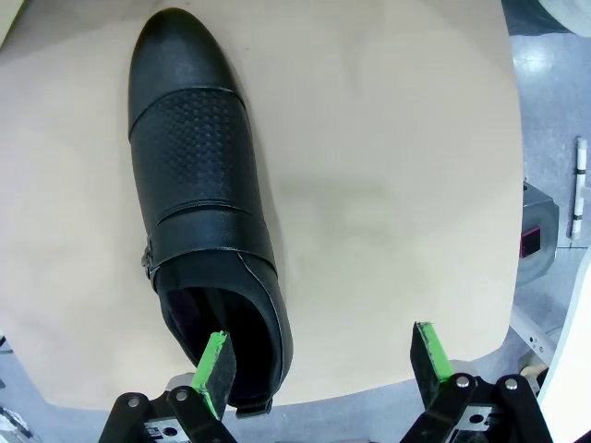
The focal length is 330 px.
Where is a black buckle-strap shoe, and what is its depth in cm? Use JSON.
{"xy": [208, 258], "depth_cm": 15.9}
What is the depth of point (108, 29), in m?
0.199
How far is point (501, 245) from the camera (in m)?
0.274
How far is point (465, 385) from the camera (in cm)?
8.4
